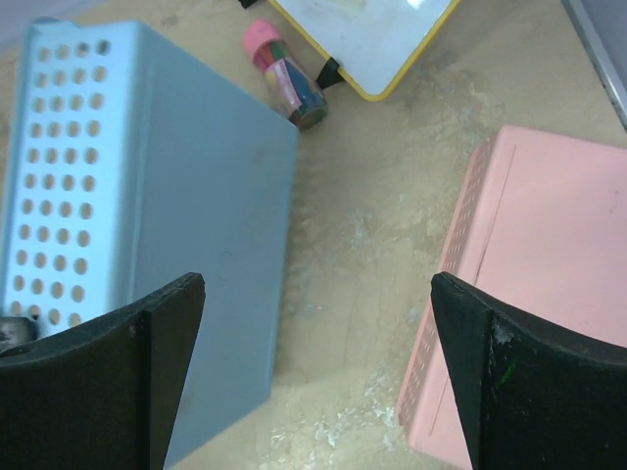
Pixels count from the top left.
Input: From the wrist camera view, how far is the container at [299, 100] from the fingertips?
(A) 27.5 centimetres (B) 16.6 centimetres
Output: A
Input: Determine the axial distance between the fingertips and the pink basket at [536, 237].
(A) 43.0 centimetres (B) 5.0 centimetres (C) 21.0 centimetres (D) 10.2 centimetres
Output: D
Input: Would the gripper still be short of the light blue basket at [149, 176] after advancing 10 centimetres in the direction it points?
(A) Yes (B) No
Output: B
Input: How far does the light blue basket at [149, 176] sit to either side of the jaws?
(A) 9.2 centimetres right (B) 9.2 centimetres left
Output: B
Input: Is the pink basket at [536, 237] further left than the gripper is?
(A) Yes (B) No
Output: B
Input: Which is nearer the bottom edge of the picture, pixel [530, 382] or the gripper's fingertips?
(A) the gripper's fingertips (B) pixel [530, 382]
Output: B
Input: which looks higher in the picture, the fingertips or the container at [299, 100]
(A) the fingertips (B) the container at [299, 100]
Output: B
